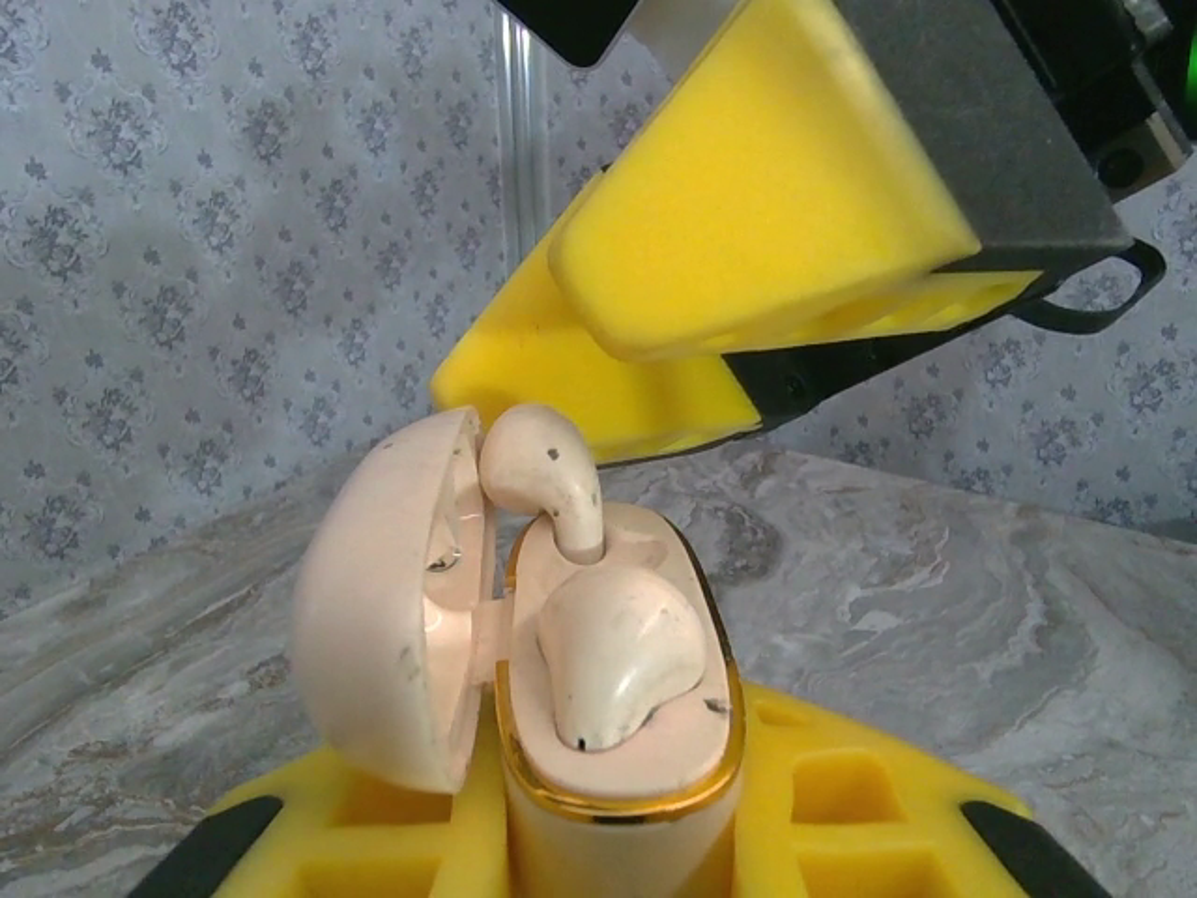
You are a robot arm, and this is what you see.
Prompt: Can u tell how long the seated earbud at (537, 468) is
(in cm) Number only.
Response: 1.6

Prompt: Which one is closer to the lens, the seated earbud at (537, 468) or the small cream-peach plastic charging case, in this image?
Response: small cream-peach plastic charging case

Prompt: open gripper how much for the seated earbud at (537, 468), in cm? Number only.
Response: 1.1

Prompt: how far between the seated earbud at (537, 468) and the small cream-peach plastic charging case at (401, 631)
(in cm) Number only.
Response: 2.7

